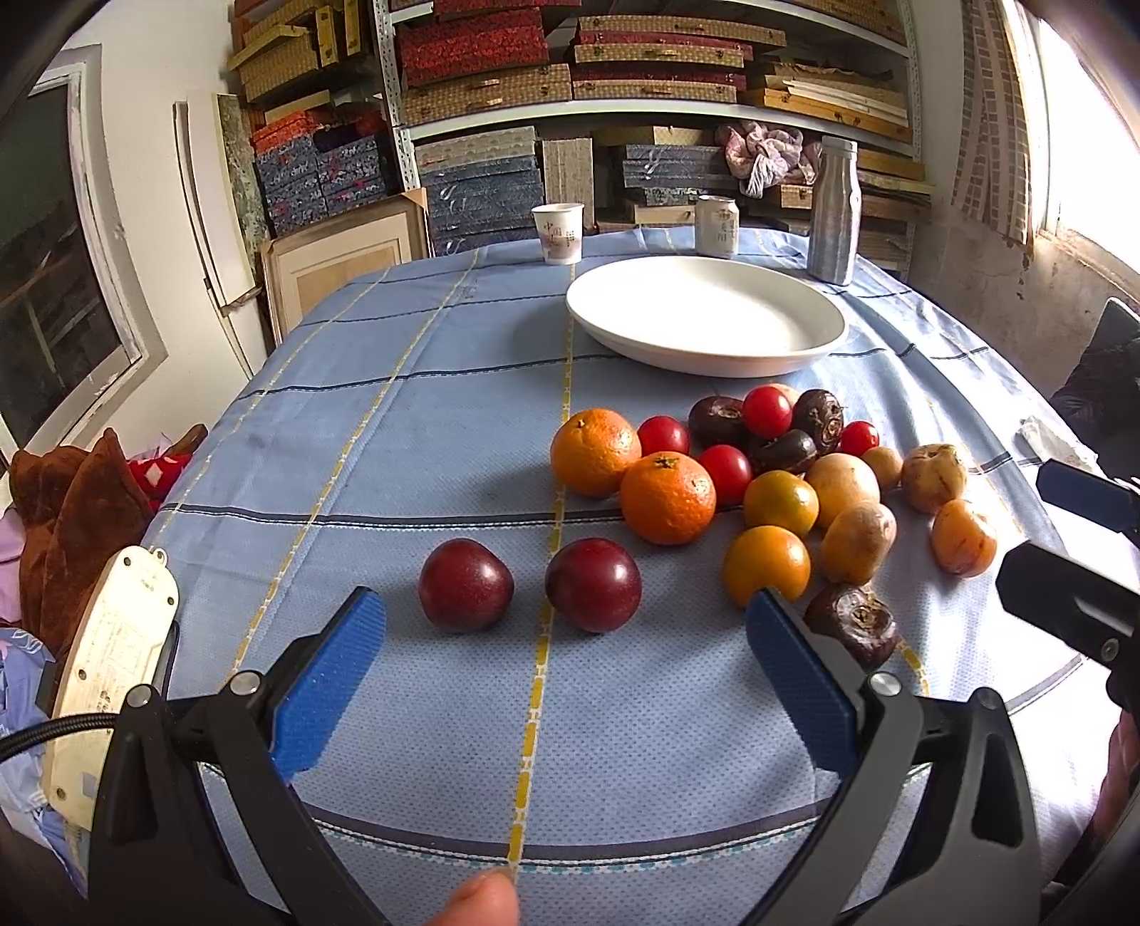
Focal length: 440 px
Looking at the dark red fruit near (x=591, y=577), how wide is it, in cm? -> Approximately 3.8 centimeters.
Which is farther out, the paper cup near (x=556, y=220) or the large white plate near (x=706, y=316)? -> The more distant is the paper cup.
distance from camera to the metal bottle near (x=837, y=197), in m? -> The metal bottle near (x=837, y=197) sits about 0.401 meters away.
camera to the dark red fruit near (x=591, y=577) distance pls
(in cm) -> That's 16.2 centimeters.
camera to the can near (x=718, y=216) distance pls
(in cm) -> Maybe 50.4 centimeters.
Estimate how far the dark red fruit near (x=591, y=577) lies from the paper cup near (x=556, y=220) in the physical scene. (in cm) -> It's about 51.4 centimeters.
